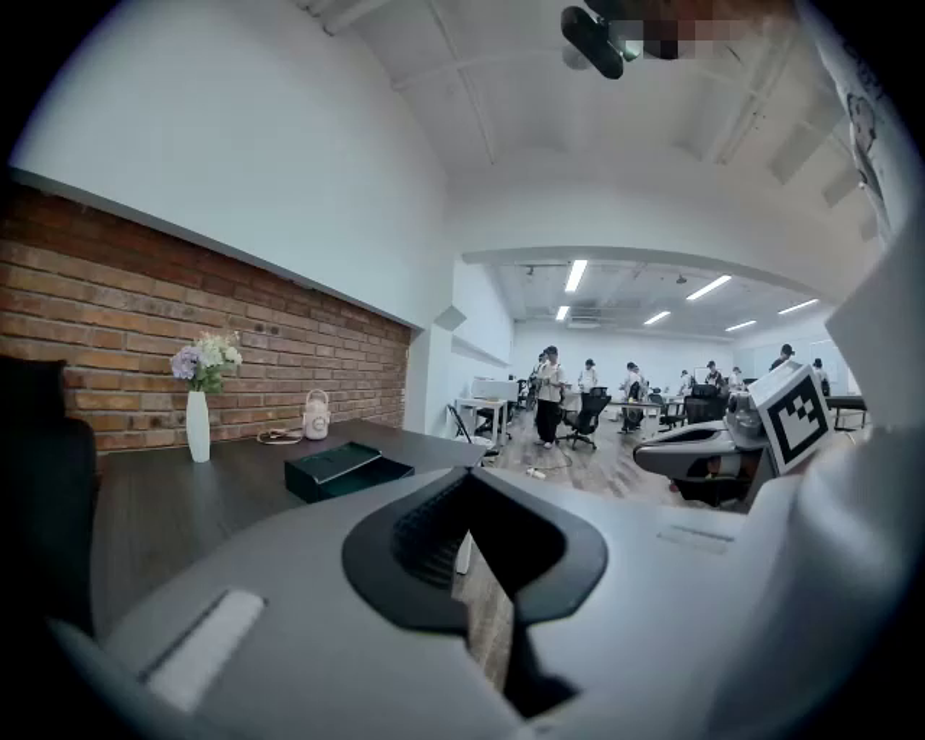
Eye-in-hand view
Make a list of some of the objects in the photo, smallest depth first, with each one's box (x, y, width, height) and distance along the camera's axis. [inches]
dark green box: [285, 442, 130, 61], 19.0 in
white desk: [455, 397, 52, 50], 122.5 in
black office chair: [556, 393, 55, 56], 126.7 in

